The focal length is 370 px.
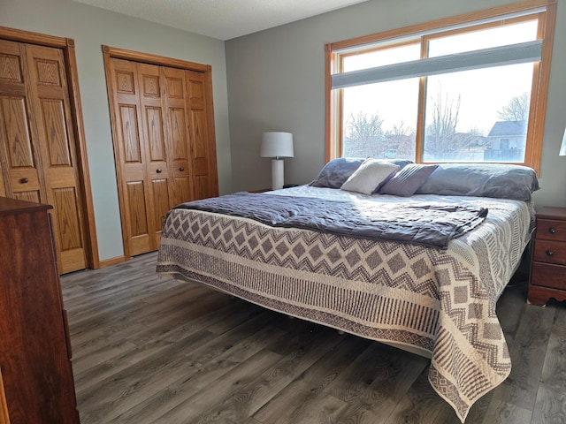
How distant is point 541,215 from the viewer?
2.41 meters

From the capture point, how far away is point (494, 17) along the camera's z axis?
9.36ft

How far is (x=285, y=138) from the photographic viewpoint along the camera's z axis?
12.8 feet

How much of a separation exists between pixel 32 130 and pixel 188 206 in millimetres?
1702

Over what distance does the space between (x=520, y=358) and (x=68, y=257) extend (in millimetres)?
3549

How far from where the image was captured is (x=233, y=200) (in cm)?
257

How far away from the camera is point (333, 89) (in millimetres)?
3762

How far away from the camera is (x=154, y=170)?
13.0 ft

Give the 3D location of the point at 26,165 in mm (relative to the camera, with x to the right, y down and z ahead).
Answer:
(-2146, -388, 3051)

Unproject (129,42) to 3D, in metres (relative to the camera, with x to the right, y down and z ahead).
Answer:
(-1.51, -1.66, 3.58)

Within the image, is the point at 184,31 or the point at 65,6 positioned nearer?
the point at 65,6

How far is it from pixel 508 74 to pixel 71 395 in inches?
137

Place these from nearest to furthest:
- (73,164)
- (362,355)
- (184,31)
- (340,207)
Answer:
(362,355) < (340,207) < (73,164) < (184,31)

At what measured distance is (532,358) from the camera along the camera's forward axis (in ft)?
6.16

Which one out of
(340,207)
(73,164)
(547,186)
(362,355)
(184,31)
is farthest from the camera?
(184,31)

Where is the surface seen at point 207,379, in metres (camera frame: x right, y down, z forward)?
(-0.37, 0.82, 1.78)

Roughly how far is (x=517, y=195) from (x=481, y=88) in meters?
1.05

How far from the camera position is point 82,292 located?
2916 mm

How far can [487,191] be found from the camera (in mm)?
2670

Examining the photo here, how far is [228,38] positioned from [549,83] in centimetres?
333

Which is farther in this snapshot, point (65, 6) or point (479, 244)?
point (65, 6)

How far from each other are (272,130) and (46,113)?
2.24m
